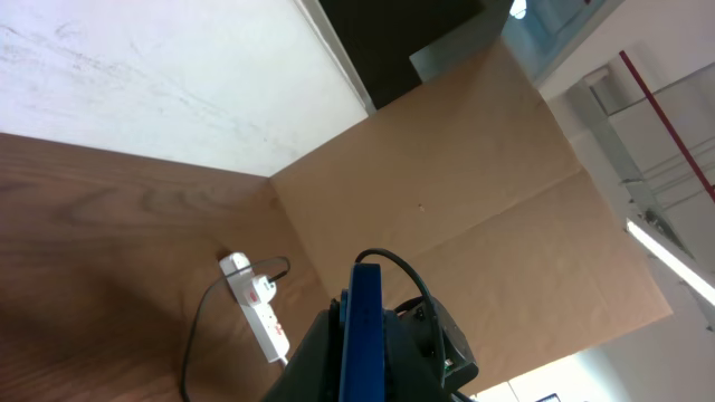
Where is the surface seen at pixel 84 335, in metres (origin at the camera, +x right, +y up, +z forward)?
(-0.290, -0.141, 0.377)

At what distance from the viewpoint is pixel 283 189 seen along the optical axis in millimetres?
1097

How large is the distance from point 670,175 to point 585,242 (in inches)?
100.63

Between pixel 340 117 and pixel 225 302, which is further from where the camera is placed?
pixel 340 117

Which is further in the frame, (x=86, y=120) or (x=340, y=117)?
(x=340, y=117)

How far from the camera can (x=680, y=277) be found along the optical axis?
263.5 cm

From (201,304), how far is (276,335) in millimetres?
165

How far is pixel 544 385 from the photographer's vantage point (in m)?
2.868

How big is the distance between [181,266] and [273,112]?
13.03 inches

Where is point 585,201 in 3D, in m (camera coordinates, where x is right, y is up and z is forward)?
(0.556, -0.001, 0.889)

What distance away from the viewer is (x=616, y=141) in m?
2.878

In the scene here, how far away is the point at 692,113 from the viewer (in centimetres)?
255.4

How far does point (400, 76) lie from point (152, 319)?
0.843 metres

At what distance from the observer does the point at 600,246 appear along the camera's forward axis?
2.898 feet

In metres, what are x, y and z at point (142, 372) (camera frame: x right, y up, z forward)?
(-0.252, -0.198, 0.415)

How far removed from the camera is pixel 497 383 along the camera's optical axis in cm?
93.6

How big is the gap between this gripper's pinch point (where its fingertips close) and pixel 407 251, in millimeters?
923

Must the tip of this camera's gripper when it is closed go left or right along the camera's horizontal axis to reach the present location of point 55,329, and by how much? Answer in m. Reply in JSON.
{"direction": "left", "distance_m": 0.300}

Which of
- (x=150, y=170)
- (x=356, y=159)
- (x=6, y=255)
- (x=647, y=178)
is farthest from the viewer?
(x=647, y=178)

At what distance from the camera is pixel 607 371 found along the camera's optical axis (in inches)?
109.11

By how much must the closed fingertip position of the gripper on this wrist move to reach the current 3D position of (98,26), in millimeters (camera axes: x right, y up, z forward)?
(-250, 202, 249)

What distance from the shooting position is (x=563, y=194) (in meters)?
0.903

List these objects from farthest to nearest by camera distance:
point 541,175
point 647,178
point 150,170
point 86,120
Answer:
1. point 647,178
2. point 541,175
3. point 150,170
4. point 86,120

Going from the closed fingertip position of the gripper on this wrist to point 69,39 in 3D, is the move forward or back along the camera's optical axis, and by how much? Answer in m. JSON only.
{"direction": "forward", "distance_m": 0.247}

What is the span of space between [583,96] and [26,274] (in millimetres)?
3635

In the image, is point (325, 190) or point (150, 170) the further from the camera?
point (325, 190)

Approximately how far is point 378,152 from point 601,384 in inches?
116.74
